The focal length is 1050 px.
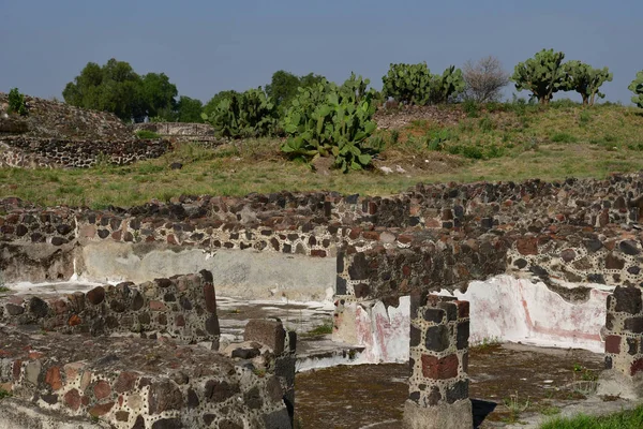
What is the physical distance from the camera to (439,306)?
7.91 metres

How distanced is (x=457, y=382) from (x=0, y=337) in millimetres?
3338

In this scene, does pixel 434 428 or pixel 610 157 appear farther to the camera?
pixel 610 157

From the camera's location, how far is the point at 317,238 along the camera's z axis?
13688 mm

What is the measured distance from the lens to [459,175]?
3169 centimetres

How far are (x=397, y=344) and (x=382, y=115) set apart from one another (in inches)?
1435

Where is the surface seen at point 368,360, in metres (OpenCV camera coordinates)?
(0.47, 1.47, 10.51)

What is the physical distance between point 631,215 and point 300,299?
34.9ft

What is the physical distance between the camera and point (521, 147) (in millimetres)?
39812

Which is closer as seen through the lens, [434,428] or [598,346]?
[434,428]

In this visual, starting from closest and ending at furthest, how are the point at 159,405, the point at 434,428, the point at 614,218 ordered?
the point at 159,405, the point at 434,428, the point at 614,218

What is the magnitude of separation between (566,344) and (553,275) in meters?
0.84

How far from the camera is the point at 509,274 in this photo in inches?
488

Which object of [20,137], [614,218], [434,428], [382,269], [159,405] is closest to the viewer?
[159,405]

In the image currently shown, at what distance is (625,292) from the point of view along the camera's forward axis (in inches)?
368

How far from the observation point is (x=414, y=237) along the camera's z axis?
1270 cm

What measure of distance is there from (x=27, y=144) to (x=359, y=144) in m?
9.89

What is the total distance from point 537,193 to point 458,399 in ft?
60.9

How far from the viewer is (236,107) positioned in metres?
39.1

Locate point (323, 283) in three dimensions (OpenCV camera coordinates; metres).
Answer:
(0.02, 0.88, 13.32)

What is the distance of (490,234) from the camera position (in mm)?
13141

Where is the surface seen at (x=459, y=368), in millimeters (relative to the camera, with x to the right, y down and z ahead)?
(1047, 1170, 7953)

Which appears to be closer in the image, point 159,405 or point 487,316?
point 159,405
